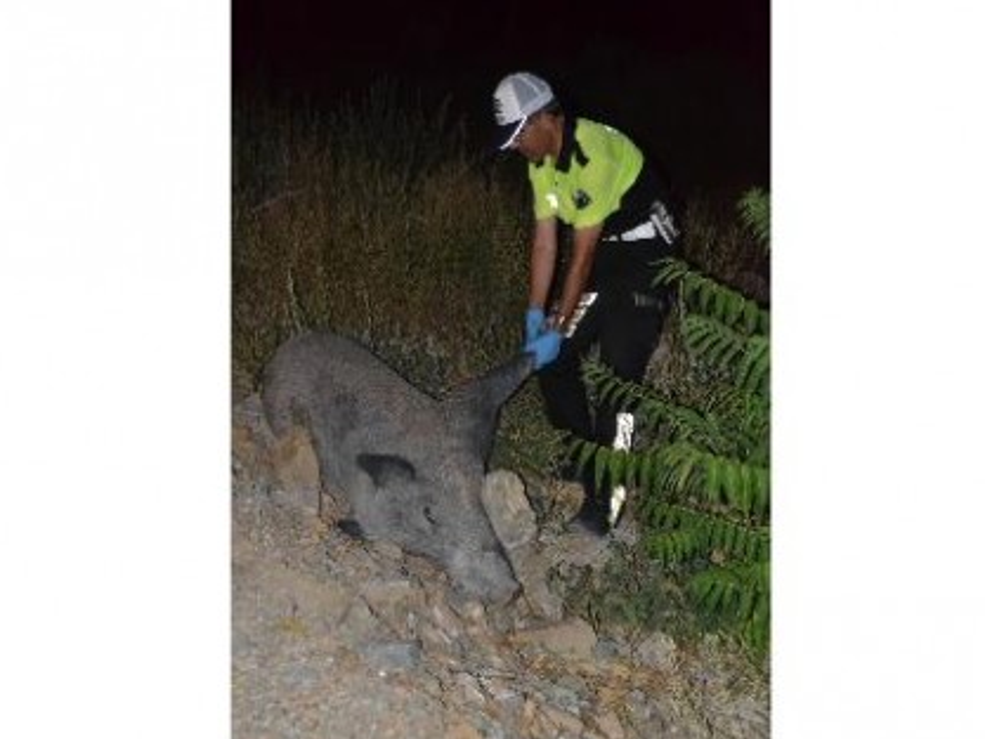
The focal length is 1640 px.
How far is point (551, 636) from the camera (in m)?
3.57
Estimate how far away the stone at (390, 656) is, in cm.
347.1
